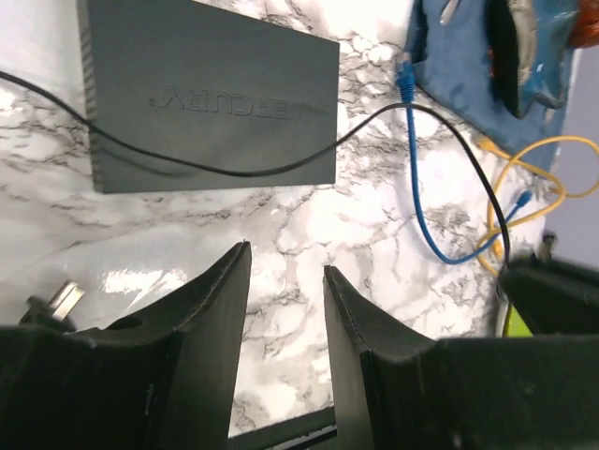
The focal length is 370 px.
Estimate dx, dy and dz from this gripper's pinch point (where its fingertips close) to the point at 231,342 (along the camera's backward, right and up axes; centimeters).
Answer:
(3.7, -1.5, -1.6)

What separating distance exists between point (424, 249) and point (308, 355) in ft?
0.607

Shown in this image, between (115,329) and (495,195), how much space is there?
0.534m

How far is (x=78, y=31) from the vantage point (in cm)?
18.1

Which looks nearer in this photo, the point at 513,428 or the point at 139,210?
the point at 513,428

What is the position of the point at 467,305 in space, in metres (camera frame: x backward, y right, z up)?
(-0.509, 0.231, -0.105)

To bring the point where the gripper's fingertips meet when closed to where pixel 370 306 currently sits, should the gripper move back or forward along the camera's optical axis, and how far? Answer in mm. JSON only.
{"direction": "back", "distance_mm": 49}

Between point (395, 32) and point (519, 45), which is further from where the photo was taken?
point (519, 45)

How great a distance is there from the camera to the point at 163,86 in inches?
7.34

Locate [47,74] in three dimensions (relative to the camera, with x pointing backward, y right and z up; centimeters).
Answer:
(-17.5, -12.3, 7.5)

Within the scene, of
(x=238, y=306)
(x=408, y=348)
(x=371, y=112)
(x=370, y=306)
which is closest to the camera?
(x=408, y=348)

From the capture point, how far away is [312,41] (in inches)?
9.49

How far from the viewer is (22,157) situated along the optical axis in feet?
0.573

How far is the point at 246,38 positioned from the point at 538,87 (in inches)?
18.05

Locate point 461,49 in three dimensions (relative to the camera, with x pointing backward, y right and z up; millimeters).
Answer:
(-385, 170, 191)

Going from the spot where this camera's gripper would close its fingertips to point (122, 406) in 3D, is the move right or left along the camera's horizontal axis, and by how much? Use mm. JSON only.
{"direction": "left", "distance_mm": 19}

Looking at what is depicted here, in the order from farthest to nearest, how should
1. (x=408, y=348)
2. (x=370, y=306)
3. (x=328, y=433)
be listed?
(x=328, y=433) > (x=370, y=306) > (x=408, y=348)

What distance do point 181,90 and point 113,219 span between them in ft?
0.265

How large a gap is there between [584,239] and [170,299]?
77.5 cm

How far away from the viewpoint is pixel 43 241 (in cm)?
18.5

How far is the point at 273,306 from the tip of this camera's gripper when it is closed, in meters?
0.147

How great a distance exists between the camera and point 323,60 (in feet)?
0.819

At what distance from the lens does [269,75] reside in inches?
8.84

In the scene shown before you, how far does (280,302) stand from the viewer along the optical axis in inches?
11.53

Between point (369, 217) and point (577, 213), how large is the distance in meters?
0.541

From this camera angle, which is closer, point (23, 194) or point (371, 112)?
point (23, 194)

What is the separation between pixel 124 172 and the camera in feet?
0.596
